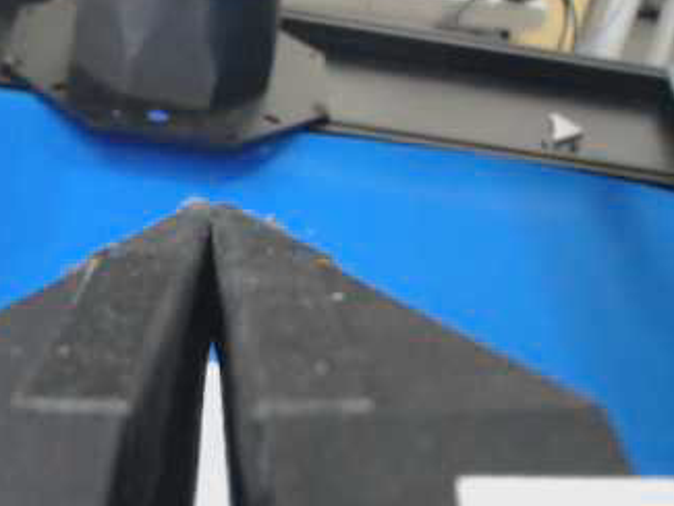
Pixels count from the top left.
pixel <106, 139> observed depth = 77.2 cm
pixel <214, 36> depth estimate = 74.2 cm
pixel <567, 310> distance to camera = 70.9 cm
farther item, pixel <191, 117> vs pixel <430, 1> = pixel <430, 1>
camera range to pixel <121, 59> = 75.3 cm
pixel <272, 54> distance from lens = 80.5 cm
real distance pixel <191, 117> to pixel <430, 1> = 37.1 cm
